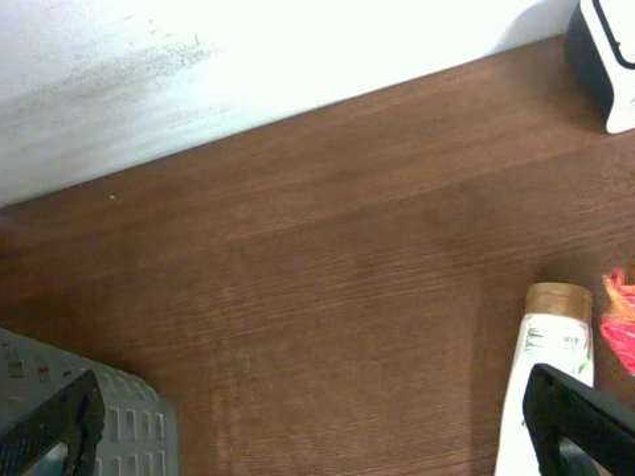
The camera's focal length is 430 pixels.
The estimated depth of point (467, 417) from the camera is 14.4in.
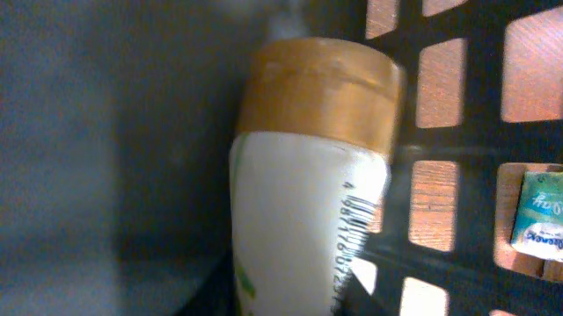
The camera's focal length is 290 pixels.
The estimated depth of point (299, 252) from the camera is 2.4in.
